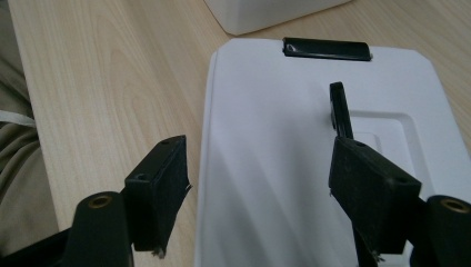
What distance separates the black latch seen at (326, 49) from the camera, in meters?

0.183 m

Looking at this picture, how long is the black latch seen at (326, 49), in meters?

0.069 m

